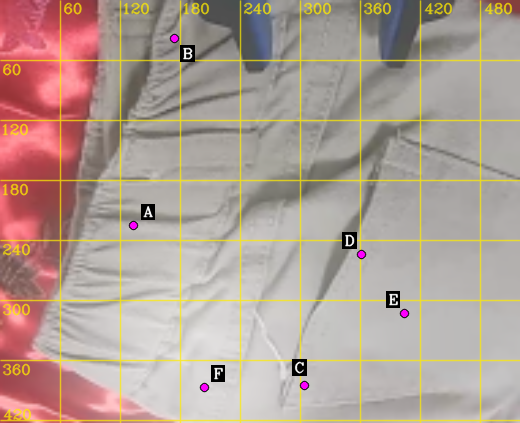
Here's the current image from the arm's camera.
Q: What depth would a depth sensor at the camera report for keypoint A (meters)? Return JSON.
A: {"answer_m": 0.126}
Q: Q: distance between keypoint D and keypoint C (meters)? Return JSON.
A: {"answer_m": 0.063}
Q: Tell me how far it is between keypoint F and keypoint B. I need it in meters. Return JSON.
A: {"answer_m": 0.120}
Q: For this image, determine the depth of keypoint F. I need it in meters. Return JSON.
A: {"answer_m": 0.151}
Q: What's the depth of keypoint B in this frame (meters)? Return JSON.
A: {"answer_m": 0.103}
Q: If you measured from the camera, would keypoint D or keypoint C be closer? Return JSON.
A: {"answer": "keypoint D"}
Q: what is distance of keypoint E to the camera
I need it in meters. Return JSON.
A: {"answer_m": 0.160}
